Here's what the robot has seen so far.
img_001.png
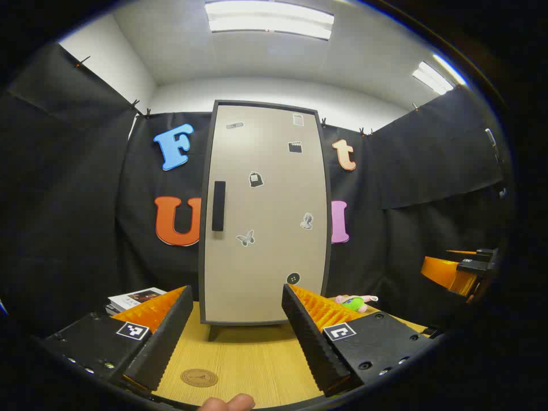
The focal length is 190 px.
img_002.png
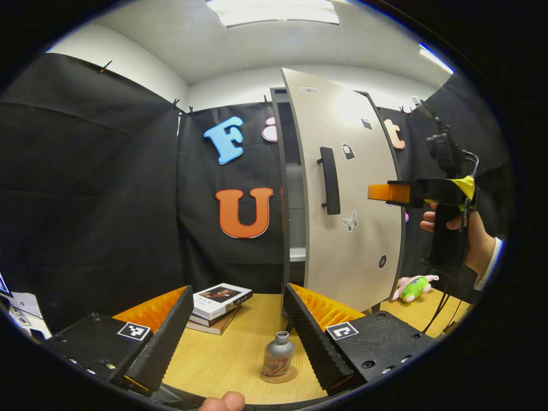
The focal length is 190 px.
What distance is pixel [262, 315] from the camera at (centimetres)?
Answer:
61.6 cm.
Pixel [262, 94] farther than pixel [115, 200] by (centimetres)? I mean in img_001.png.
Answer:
79.6 cm.
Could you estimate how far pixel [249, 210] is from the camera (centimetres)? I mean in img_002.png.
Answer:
94.2 cm.
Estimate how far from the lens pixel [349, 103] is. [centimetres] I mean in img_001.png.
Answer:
164.7 cm.
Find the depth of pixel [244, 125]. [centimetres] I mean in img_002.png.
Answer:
102.3 cm.
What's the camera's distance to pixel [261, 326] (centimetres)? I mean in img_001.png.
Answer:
58.0 cm.
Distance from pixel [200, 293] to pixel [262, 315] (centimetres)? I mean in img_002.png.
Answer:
26.8 cm.
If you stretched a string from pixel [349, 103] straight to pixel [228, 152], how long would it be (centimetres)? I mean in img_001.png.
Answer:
192.2 cm.
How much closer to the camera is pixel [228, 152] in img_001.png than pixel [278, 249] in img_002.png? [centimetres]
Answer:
41.8 cm.
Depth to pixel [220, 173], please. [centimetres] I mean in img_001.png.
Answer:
47.4 cm.
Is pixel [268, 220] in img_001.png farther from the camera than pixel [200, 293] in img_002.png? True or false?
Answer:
False.
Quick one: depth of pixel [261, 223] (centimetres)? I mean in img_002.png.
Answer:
93.0 cm.
